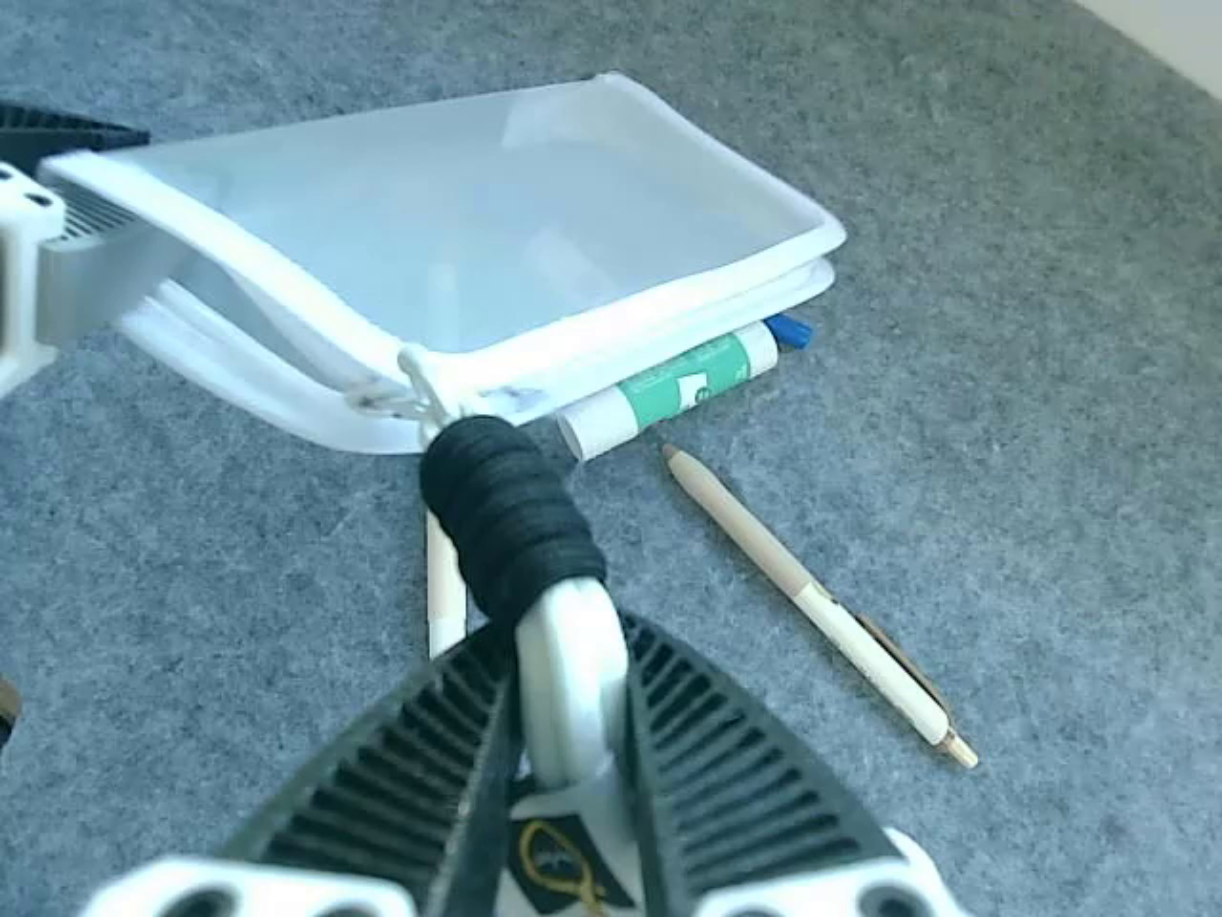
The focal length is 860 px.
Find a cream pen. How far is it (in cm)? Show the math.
Pixel: (812, 602)
Endpoints: (671, 445), (977, 763)
Apparent span = sqrt((977 - 671)**2 + (763 - 445)**2) = 441 px
Physical span ~ 14.8 cm
Distance = focal length * physical span / apparent span = 860 * 14.8 / 441 = 28.9 cm
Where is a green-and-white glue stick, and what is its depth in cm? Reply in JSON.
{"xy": [686, 392], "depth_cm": 30.4}
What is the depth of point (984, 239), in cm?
37.0
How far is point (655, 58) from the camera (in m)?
0.379
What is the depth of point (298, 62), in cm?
35.4
